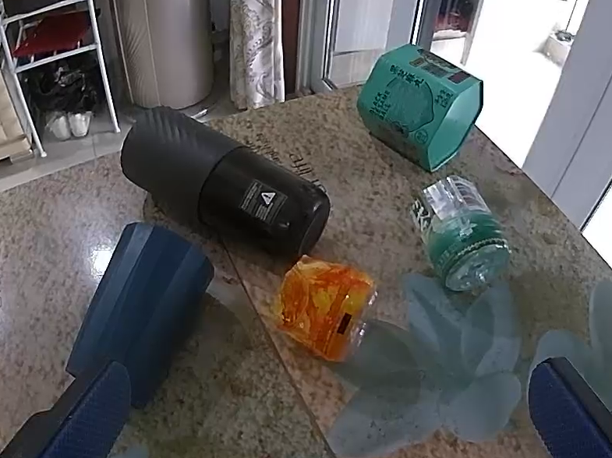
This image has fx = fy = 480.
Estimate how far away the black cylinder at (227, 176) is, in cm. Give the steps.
True span ≈ 7.1 cm
Edges: (202, 226), (243, 145)
Span in pixels = √((243 - 202)² + (226 - 145)²) = 91 px
Distance = focal length · true span / span in pixels = 480 · 7.1 / 91 = 37.5 cm
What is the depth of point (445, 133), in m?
0.440
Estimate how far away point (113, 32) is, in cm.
145.2
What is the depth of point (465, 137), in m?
0.500
